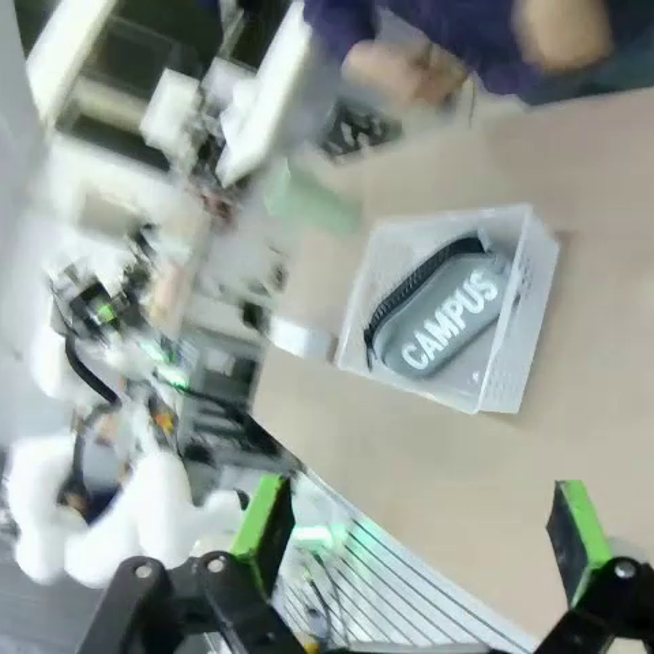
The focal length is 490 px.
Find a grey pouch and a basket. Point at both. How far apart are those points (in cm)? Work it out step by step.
Grey pouch: at (443, 305), depth ≈ 58.7 cm
Basket: at (487, 378), depth ≈ 48.0 cm
Offset across the image ≈ 8.4 cm
Depth offset = 58.7 − 48.0 = 10.7 cm
Total distance = √(offset across the image² + depth offset²) = √(8.4² + 10.7²) = 13.6 cm
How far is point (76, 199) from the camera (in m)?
3.714
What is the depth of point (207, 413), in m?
2.030
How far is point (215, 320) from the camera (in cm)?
274.4
